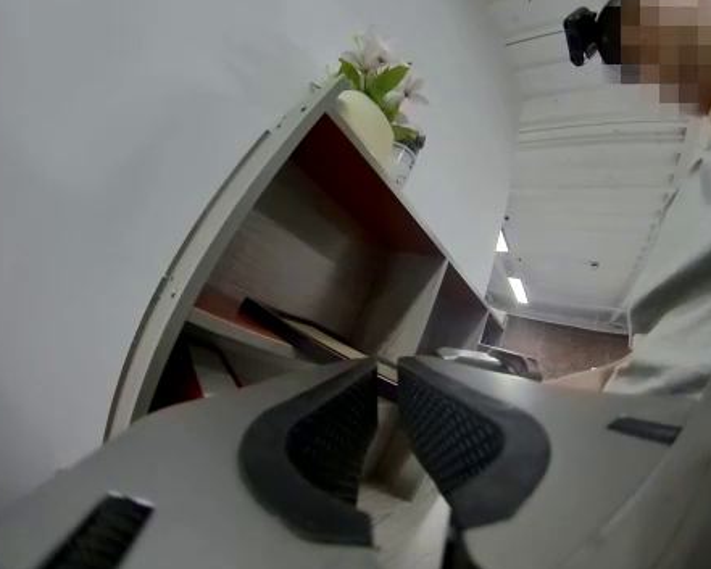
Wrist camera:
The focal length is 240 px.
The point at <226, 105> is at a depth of 24.0 centimeters.
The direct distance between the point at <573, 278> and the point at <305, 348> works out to 442.9 centimeters.
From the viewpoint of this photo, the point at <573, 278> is 302.2 centimeters away.
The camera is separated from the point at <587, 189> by 155.0 centimeters.
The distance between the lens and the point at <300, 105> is 23.6 centimeters.
